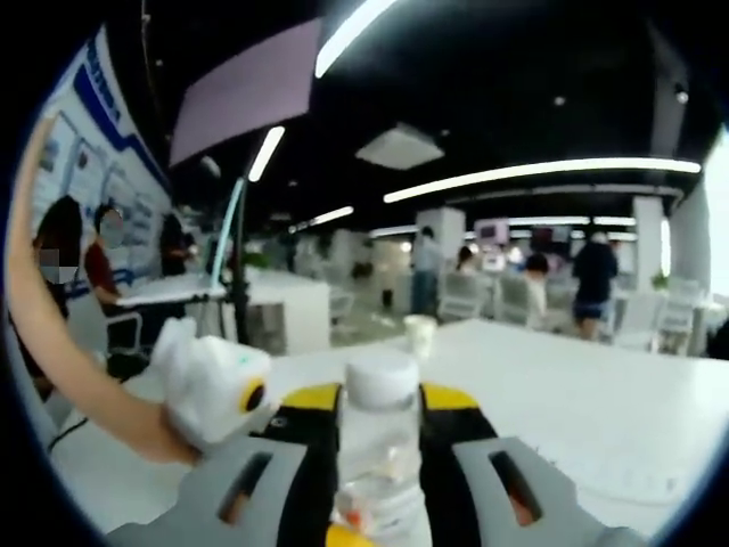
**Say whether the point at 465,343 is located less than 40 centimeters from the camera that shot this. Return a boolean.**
False

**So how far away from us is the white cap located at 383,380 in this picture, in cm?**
Approx. 9.8 centimeters

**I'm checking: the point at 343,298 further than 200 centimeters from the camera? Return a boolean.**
True

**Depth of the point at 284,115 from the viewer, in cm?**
Approx. 40.9 centimeters

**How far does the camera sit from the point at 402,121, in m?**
Approx. 2.532 meters

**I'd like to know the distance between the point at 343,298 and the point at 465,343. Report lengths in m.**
Approx. 1.922 meters

